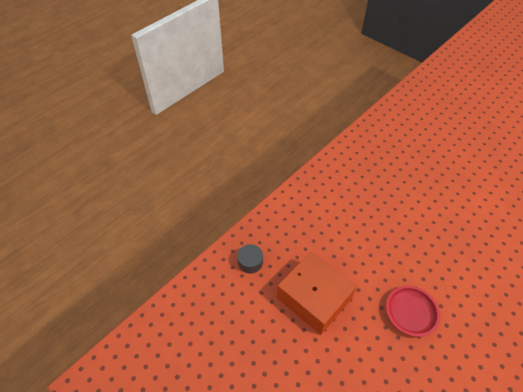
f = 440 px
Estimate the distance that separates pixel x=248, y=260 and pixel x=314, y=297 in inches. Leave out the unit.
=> 3.6
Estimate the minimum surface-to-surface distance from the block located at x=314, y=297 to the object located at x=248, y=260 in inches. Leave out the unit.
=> 1.5
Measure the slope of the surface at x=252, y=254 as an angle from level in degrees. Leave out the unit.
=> 0
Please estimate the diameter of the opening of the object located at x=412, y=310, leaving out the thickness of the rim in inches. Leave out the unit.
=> 2.1
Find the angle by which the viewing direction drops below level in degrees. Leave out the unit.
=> 53
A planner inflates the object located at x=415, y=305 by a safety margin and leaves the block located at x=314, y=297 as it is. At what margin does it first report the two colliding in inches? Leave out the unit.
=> 1.5
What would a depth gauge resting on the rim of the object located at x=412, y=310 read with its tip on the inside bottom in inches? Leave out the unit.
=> 0.3
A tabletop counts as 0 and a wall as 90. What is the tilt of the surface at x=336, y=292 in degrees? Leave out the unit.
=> 0
